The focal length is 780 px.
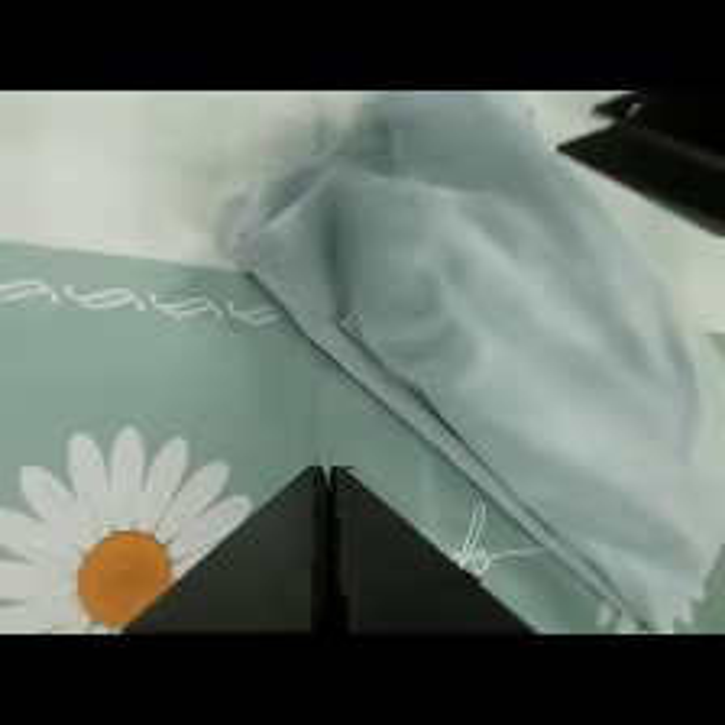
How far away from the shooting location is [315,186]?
37.3 cm

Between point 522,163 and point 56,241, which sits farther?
point 522,163

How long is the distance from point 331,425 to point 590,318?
7.29 inches

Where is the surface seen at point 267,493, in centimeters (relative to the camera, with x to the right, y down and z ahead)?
(-3.2, 5.3, 34.6)

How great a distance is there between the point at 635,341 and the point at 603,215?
7.9 centimetres

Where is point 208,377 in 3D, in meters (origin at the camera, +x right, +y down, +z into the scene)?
(-0.056, 0.001, 0.339)

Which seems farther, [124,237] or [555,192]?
[555,192]

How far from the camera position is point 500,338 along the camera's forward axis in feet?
1.382

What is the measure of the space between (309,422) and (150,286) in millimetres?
94

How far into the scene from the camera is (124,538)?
31.4 centimetres

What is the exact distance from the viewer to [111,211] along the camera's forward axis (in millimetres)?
324

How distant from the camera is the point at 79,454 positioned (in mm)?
309

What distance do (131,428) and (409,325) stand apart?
0.489ft

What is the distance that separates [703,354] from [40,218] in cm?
40.9

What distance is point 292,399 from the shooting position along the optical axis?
357 millimetres

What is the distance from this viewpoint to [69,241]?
0.315 m

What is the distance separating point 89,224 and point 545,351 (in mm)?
253

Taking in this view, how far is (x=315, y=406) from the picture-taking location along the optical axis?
36.3 cm

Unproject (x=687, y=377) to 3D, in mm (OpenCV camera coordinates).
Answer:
(223, 1, 496)

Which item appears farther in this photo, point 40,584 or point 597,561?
point 597,561

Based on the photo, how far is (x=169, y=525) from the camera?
32.3 centimetres
